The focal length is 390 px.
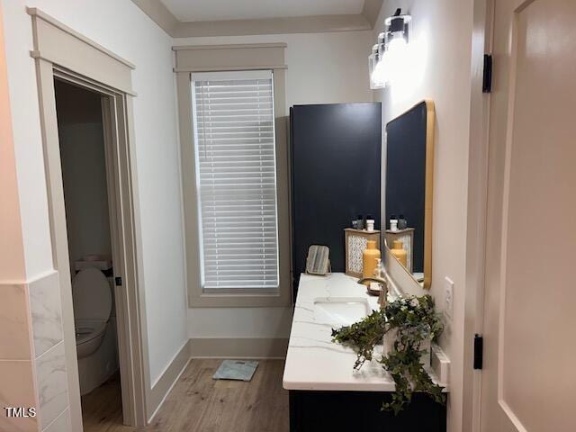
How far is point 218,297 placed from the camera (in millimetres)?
3197

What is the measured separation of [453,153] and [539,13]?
512 mm

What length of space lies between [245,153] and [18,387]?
210 cm

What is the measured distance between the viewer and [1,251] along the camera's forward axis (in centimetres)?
142

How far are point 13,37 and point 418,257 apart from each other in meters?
1.75

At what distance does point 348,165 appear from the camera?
8.66 feet

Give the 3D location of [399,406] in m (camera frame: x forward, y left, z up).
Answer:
(1.28, -0.37, -0.63)

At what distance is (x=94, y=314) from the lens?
9.64ft

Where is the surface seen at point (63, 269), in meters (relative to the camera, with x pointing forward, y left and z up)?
(1.65, 0.95, -0.23)

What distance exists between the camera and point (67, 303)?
5.49 feet

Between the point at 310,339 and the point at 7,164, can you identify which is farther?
the point at 310,339

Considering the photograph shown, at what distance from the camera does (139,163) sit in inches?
93.5

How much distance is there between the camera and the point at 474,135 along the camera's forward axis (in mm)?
1071

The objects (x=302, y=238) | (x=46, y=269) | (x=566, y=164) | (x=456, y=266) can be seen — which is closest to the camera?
(x=566, y=164)

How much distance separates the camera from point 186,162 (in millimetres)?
3080

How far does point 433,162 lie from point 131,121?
66.4 inches

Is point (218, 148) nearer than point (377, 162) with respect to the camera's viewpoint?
No

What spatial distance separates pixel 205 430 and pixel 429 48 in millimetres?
2370

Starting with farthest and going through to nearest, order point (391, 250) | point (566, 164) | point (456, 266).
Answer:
1. point (391, 250)
2. point (456, 266)
3. point (566, 164)

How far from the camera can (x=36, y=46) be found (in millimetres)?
1483

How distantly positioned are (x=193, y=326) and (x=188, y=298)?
24cm

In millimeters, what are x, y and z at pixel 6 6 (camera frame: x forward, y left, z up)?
(1364, 982, 731)

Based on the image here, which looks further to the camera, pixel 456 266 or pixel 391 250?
pixel 391 250
